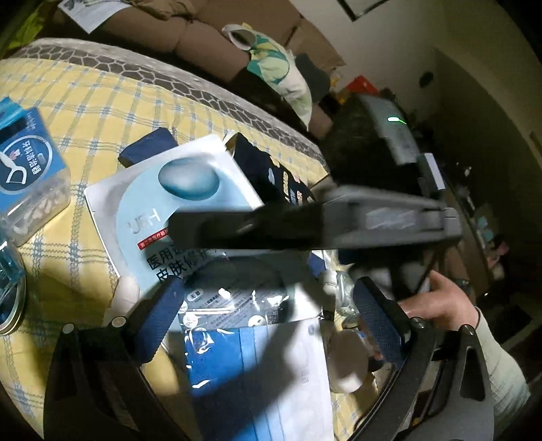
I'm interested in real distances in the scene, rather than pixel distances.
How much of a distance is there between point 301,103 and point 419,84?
2545 millimetres

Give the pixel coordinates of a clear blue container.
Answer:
(7, 288)

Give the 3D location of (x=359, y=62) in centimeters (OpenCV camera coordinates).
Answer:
(91.1, -160.9, 156.4)

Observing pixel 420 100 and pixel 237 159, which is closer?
pixel 237 159

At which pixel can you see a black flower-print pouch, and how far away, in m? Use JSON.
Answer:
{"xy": [281, 177], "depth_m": 0.277}

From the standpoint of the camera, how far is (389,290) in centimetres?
11.9

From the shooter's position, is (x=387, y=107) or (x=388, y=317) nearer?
(x=388, y=317)

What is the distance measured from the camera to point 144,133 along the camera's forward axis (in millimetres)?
164

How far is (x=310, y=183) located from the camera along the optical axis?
39.7cm

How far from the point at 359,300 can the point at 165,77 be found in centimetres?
37.0

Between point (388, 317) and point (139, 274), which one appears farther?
point (139, 274)

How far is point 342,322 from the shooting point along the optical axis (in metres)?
0.243

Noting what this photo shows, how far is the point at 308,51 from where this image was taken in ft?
3.679

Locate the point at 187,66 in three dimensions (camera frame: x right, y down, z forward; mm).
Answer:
(-317, -588, 602)

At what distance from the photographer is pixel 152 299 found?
0.262 ft

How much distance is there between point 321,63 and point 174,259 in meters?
1.689

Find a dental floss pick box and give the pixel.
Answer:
[27, 173]

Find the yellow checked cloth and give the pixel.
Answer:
[101,101]

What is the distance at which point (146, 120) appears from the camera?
174 mm

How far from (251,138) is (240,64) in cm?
62.2

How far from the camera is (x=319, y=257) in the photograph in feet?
0.899
